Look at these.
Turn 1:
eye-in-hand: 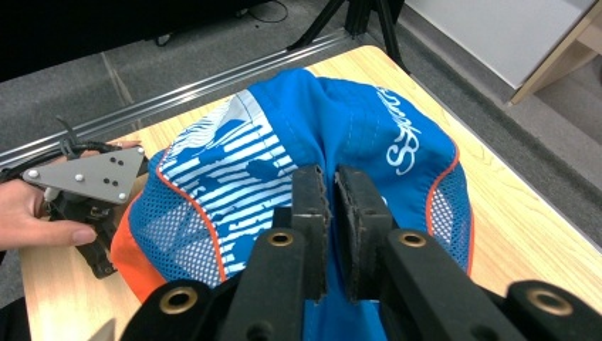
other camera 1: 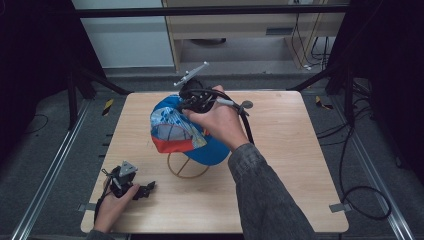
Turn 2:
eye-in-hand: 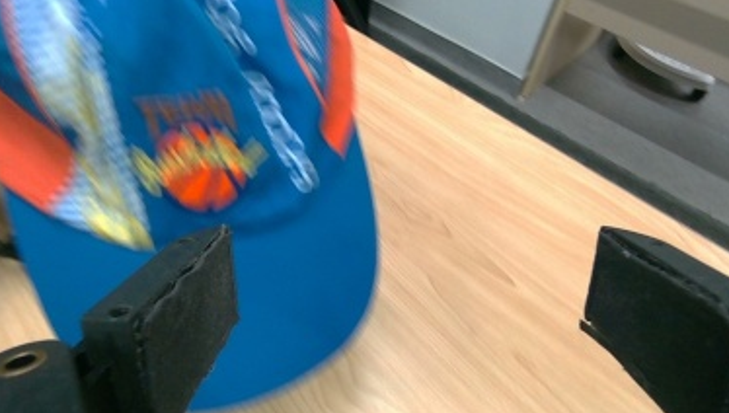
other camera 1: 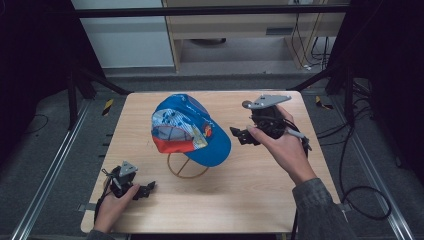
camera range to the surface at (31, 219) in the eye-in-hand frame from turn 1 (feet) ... 0.9
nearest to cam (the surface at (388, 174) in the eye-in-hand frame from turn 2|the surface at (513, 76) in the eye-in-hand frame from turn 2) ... surface at (388, 174) in the eye-in-hand frame from turn 2
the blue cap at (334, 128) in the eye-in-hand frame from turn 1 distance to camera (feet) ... 0.4
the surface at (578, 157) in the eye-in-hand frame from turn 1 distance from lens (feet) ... 4.0
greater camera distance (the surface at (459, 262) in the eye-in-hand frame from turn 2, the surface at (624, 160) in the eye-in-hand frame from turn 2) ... surface at (624, 160) in the eye-in-hand frame from turn 2
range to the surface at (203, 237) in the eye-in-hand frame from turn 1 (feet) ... 0.5
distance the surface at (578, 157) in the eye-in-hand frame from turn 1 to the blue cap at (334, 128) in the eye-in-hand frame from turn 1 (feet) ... 5.1
